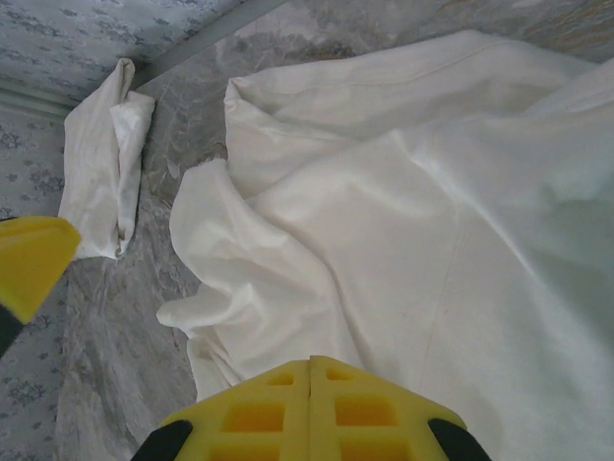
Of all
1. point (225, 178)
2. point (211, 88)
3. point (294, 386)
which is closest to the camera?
point (294, 386)

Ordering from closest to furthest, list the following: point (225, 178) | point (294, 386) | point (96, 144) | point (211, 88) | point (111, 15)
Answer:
point (294, 386) → point (225, 178) → point (211, 88) → point (111, 15) → point (96, 144)

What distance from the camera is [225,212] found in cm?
23.1

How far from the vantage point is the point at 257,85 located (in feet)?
0.885

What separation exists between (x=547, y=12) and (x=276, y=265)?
16.2 centimetres

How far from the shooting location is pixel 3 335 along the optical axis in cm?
15.7

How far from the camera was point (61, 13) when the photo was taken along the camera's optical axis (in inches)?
14.34

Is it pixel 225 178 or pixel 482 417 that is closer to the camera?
pixel 482 417

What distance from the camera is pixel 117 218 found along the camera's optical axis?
409mm

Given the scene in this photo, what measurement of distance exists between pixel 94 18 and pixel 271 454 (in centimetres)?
43.8

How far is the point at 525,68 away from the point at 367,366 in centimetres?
14.3

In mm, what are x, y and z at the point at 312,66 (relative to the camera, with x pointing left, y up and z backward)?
(-3, 99, -231)

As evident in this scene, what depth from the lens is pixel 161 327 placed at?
0.349m

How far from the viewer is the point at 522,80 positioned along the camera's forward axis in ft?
0.480

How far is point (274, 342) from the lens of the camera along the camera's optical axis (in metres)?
0.207

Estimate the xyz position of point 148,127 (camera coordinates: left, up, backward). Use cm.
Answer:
(16.3, 10.6, -39.2)

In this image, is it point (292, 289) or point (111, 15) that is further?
point (111, 15)

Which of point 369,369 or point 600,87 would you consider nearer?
point 600,87

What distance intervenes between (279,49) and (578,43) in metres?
0.174

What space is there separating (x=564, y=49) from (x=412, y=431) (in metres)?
0.145

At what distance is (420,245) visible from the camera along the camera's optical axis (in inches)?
6.62

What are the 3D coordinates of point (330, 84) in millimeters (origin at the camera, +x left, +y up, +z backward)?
(-13, 84, -219)

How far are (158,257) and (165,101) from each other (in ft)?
0.504
